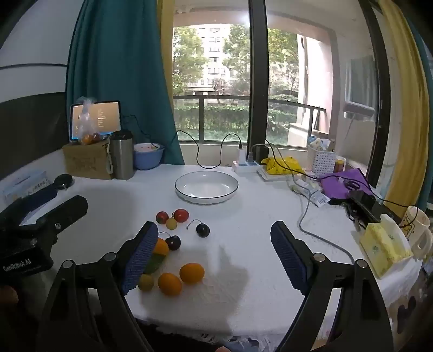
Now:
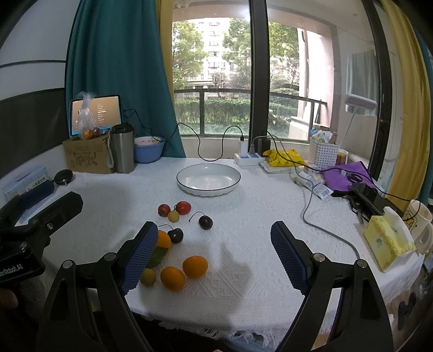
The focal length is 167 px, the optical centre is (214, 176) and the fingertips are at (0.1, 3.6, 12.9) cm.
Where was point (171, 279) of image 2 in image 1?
[168, 285]
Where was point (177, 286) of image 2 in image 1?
[174, 292]
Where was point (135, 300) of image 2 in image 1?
[133, 304]
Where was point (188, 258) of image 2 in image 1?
[185, 265]
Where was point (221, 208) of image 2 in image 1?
[218, 216]
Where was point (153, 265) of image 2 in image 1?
[151, 271]
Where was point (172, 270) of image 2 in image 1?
[169, 276]
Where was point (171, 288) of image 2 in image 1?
[168, 294]
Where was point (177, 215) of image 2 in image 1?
[175, 223]
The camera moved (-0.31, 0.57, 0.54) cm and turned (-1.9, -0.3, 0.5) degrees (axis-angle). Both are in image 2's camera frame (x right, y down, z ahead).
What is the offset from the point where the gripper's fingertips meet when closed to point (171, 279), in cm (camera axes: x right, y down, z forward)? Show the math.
Same point in image 1: (168, 285)
Lens distortion: too large to triangulate
Depth by eye ≈ 18.5 cm
Right of the camera ≈ -5.6 cm
Down from the camera ≈ 13.4 cm
From the fingertips = (right, down, depth) − fingertips = (-5.6, 13.4, 18.5) − (0.1, 3.6, 12.9) = (-5.7, 9.8, 5.6) cm
Would the fingertips close on that exact spot? no
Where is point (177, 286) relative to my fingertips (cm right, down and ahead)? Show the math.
Same point in image 1: (174, 292)
Lens distortion: too large to triangulate
Depth by eye ≈ 18.1 cm
Right of the camera ≈ -4.9 cm
Down from the camera ≈ 14.3 cm
From the fingertips = (right, down, depth) − fingertips = (-4.9, 14.3, 18.1) − (0.1, 3.6, 12.9) = (-5.0, 10.7, 5.2) cm
Would the fingertips close on that exact spot? no
